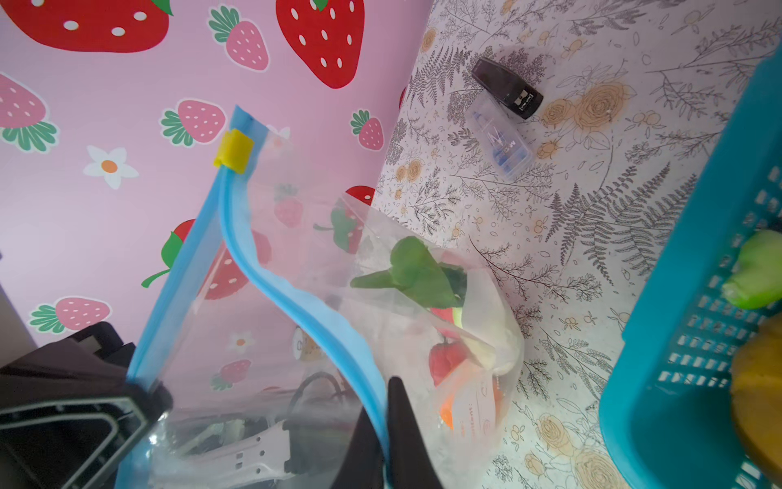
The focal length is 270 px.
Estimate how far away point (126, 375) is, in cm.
11.2
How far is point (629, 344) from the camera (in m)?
0.15
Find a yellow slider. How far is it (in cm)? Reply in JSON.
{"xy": [233, 150], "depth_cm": 9.8}
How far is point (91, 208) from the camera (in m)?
0.45
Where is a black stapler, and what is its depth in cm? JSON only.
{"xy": [507, 89], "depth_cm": 30.8}
